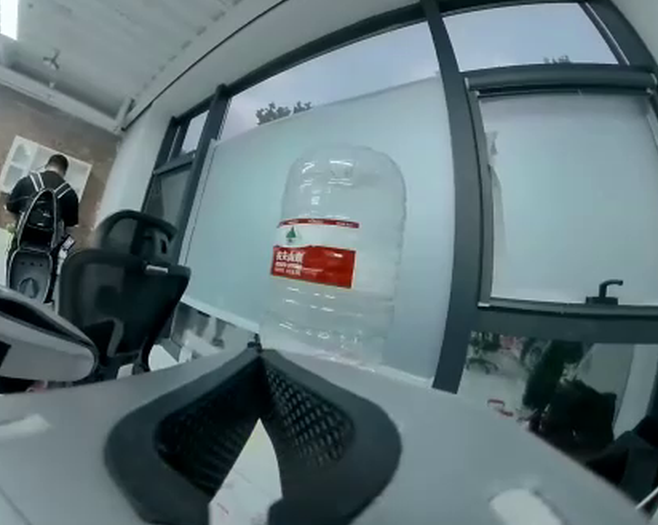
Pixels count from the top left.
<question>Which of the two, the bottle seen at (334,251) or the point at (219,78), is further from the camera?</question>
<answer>Of the bottle seen at (334,251) and the point at (219,78), the more remote from the camera is the point at (219,78).</answer>
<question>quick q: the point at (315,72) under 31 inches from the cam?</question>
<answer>No.</answer>
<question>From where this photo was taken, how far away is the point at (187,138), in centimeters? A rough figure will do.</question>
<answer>The distance between the lens and the point at (187,138) is 181 centimeters.</answer>
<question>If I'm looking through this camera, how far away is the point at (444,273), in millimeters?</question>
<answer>In camera coordinates, the point at (444,273) has a depth of 794 millimeters.</answer>
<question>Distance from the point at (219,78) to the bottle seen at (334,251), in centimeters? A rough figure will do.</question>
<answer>The actual distance between the bottle seen at (334,251) and the point at (219,78) is close to 202 centimeters.</answer>
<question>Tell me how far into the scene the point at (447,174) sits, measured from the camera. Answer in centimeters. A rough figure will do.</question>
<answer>In camera coordinates, the point at (447,174) has a depth of 82 centimeters.</answer>
